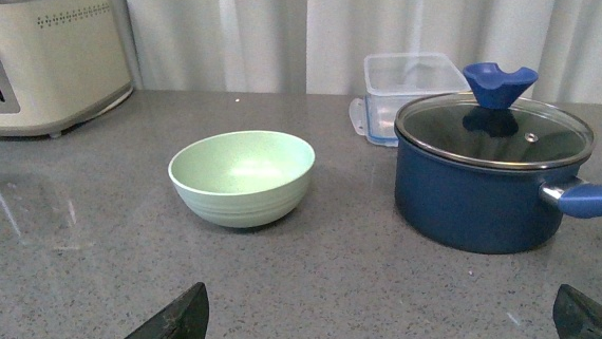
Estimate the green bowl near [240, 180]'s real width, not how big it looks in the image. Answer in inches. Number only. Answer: 4.7
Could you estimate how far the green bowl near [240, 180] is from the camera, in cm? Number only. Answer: 43.9
